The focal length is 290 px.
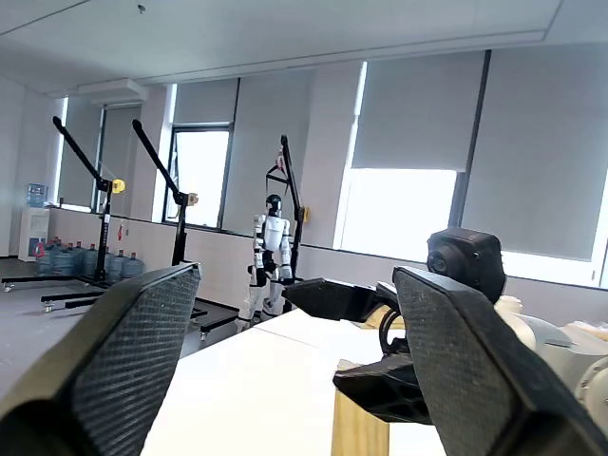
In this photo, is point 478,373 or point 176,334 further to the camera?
point 176,334

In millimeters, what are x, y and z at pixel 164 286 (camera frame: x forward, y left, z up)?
(75, 36, -10)

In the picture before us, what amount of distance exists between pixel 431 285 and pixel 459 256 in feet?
0.380

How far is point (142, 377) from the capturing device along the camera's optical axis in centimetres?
6.6

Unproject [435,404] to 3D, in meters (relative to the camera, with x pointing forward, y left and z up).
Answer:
(0.073, -0.033, -0.039)

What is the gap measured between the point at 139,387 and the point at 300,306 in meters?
0.140

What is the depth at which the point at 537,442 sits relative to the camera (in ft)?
0.153

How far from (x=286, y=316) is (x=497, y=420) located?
888 mm

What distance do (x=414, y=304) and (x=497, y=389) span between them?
0.033 meters

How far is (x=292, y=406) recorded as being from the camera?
18.93 inches

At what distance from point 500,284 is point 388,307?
0.067m

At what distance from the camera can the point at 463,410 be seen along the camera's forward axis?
0.203 ft

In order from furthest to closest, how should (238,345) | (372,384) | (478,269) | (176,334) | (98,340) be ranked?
(238,345)
(478,269)
(372,384)
(176,334)
(98,340)

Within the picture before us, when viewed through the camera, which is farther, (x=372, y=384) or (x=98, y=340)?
(x=372, y=384)

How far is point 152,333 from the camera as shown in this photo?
7.0 centimetres

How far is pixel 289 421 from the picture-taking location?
445 mm

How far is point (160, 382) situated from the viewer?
7.4 cm

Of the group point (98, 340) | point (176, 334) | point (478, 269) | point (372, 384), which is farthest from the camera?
point (478, 269)

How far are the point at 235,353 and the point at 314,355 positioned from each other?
7.33 inches

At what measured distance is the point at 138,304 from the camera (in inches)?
2.49

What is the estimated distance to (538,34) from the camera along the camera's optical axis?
202.7cm

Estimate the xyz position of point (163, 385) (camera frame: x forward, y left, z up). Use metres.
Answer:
(0.077, 0.037, -0.036)
